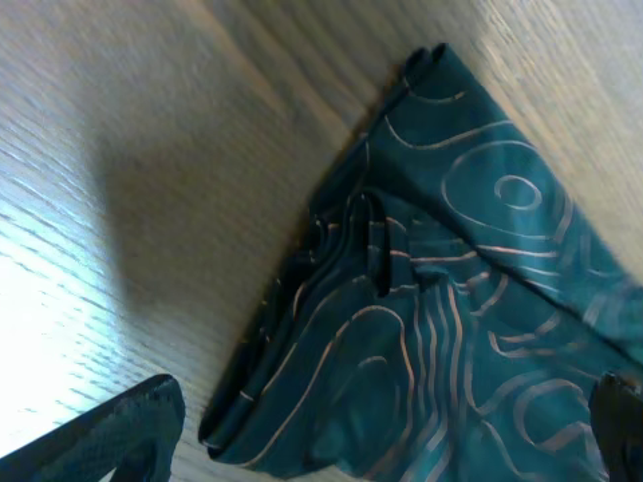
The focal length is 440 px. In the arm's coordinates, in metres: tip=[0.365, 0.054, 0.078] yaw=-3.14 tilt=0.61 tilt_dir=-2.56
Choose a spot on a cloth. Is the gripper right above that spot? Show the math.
Cloth: pixel (454, 312)
Where the gripper would land: (271, 300)
Gap right in the image ≈ 0.091 m
Gap up in the image ≈ -0.018 m
Image right, in the arm's axes = (cos(yaw), sin(yaw)) = (cos(-3.14), sin(-3.14)) = (-1.000, -0.002)
Image up, in the arm's axes = (-sin(yaw), cos(yaw)) = (0.002, -1.000)
Move = gap right × image right + gap up × image up = 0.091 × (-1.000, -0.002) + (-0.018) × (0.002, -1.000) = (-0.091, 0.018) m
Target = tip + move = (0.365, 0.054) + (-0.091, 0.018) = (0.274, 0.072) m
Length of the move = √((-0.091)² + 0.018²) = 0.093 m
Lined up (within 0.02 m)? 0.093 ≥ 0.02, so no
